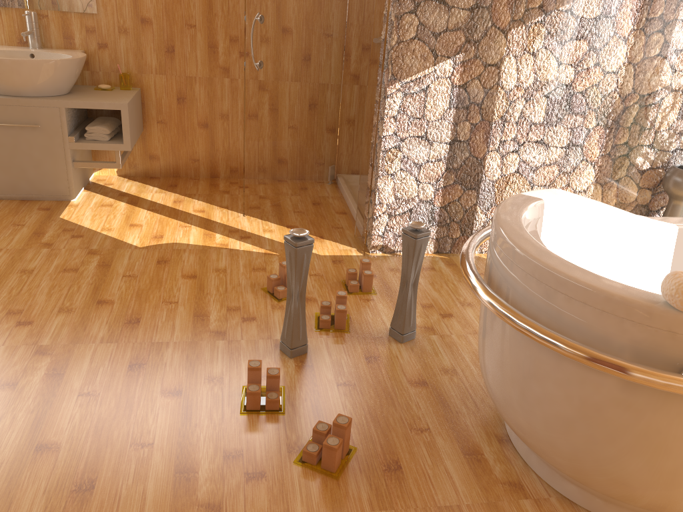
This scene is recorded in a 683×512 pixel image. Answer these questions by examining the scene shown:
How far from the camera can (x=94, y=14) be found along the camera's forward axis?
3464mm

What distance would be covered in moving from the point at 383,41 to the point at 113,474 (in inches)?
78.6

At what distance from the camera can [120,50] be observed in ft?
11.7

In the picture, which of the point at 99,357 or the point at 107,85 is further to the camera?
the point at 107,85

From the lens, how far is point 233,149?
3.93 m

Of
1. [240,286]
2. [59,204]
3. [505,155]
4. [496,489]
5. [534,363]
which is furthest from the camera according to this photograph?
[59,204]

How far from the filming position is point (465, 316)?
2.53 meters

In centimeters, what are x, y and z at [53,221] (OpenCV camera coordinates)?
(-152, -18, 312)

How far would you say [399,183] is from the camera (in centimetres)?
287

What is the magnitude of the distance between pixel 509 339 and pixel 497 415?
0.52m

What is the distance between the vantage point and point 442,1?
8.37 feet

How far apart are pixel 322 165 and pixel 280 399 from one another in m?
2.24

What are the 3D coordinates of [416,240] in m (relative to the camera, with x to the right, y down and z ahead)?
(0.27, -0.06, 2.11)

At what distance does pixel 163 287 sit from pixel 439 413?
1316mm

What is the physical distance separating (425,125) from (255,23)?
1010 millimetres

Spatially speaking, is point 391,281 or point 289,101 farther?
point 289,101

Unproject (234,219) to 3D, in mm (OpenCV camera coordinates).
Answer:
(-605, -209, 3341)

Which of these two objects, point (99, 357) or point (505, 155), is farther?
point (505, 155)

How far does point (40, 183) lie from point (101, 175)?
555mm

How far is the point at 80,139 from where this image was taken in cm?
334

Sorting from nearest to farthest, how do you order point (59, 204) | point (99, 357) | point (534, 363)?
point (534, 363) → point (99, 357) → point (59, 204)

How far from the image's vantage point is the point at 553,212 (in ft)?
6.12

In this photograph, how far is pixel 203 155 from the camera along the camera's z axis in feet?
12.8
